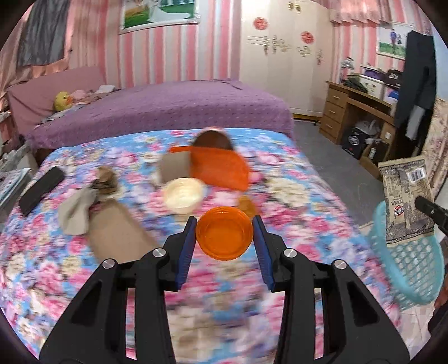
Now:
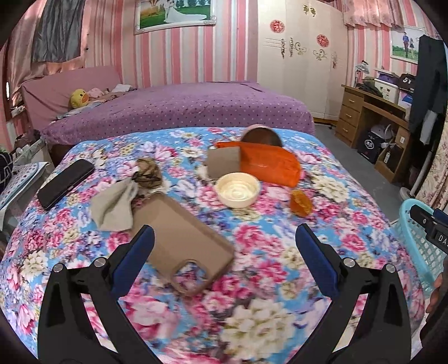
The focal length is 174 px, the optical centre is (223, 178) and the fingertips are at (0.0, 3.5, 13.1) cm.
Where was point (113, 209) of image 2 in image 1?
[74, 215]
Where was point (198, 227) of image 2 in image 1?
[139, 233]
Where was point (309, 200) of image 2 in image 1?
[257, 206]
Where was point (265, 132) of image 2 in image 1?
[216, 135]
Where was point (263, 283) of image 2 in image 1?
[193, 291]
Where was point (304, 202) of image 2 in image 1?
[251, 209]
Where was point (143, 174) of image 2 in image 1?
[100, 182]
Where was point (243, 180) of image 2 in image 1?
[189, 186]
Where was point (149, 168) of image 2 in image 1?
[106, 176]
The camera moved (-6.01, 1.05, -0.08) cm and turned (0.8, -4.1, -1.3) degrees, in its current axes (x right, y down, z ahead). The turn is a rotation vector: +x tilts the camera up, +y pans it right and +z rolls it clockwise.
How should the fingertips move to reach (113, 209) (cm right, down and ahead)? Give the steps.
In image 1: (74, 215)
Lens distortion: too large to triangulate
Depth ~ 19.5 cm
Right of the camera ~ -14.7 cm
Down from the camera ~ 4.1 cm
Offset = (right, down, depth) - fingertips = (-14.7, 4.1, 19.5) - (0.0, 3.5, 13.1) = (-14.7, 0.6, 6.4) cm
Between the fingers? no
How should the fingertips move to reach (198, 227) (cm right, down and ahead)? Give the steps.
In image 1: (139, 233)
Lens distortion: too large to triangulate
Depth ~ 19.8 cm
Right of the camera ~ -3.0 cm
Down from the camera ~ 5.8 cm
Offset = (right, down, depth) - fingertips = (-3.0, 5.8, 19.8) - (0.0, 3.5, 13.1) = (-3.0, 2.3, 6.7) cm
Between the fingers? no
